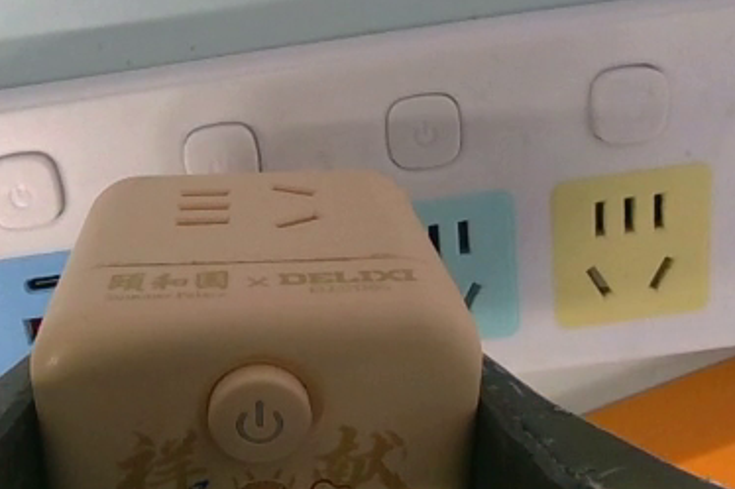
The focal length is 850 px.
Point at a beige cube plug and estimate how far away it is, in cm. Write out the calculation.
Position in the image: (258, 356)
Opposite edges: (39, 419), (473, 405)
Apparent size = sqrt((473 - 39)^2 + (419 - 405)^2) = 434 px
Real size: about 5.3 cm
Depth = focal length * real size / apparent size = 850 * 5.3 / 434 = 10.4 cm
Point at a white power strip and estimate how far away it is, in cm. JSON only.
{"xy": [588, 134], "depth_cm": 17.4}
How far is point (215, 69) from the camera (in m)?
0.171
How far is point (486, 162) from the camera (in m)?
0.175
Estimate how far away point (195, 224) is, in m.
0.126
